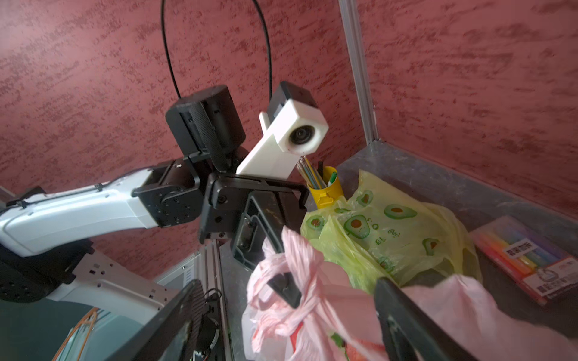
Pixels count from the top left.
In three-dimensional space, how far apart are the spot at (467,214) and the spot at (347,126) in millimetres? 452 mm
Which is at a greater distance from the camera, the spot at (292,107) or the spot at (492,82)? The spot at (492,82)
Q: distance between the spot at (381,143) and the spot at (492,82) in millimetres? 384 mm
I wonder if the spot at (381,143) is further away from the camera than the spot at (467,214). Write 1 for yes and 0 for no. 1
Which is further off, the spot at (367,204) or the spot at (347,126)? The spot at (347,126)
